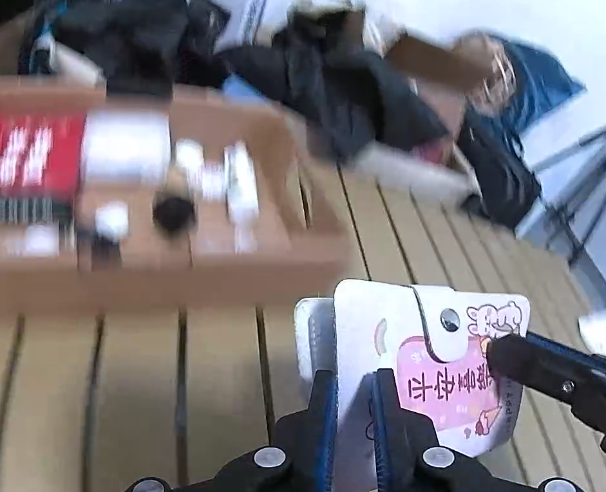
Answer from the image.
Question: What is the depth value of the beige slatted table located at x=35, y=417?
Answer: The beige slatted table located at x=35, y=417 sits about 18.0 cm away.

Question: How far does the camera sit from the red box located at x=22, y=160?
Answer: 26.3 cm from the camera.

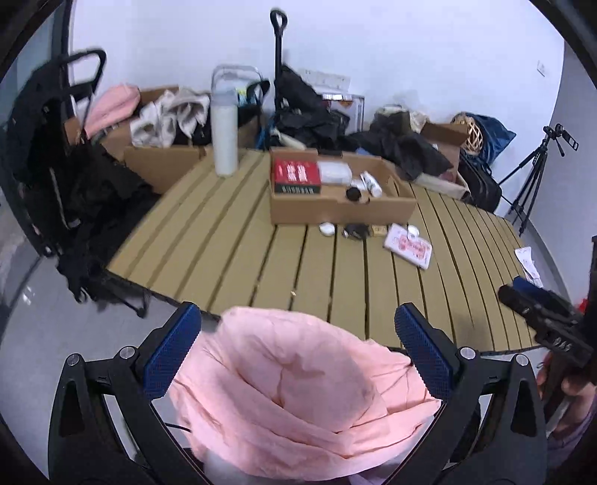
Question: What is the depth value of the white packet located at x=333, y=172?
Answer: The white packet located at x=333, y=172 sits about 54.7 cm away.

Question: How far does the camera sit from the tall white bottle located at x=224, y=134?
Answer: 48.1 cm from the camera.

